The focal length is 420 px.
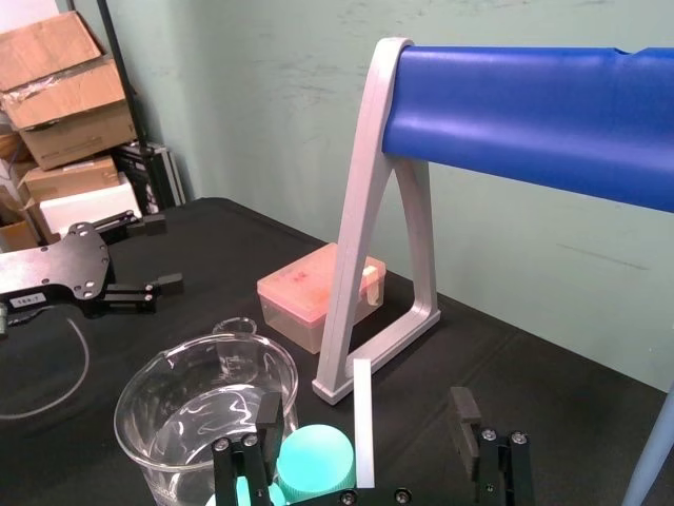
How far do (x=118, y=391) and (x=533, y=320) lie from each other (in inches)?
25.66

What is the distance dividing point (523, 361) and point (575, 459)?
4.02 inches

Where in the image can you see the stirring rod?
(363, 422)

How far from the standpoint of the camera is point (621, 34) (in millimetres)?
484

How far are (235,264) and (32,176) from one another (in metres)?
1.332

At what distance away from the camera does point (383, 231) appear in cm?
91.7

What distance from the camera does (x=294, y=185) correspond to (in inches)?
43.48

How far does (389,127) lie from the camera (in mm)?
283

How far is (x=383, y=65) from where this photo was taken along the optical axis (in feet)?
0.889

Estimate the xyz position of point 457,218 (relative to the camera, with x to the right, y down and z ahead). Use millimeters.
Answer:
(215, -76, 766)

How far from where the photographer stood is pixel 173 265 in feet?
1.908

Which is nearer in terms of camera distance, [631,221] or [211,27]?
[631,221]

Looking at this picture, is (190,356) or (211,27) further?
(211,27)

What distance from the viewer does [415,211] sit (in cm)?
35.6

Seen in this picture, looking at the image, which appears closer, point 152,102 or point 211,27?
point 211,27

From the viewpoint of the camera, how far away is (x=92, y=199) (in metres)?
1.476

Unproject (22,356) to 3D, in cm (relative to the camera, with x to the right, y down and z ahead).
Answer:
(-33.2, 10.1, 42.8)

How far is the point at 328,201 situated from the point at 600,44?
639mm
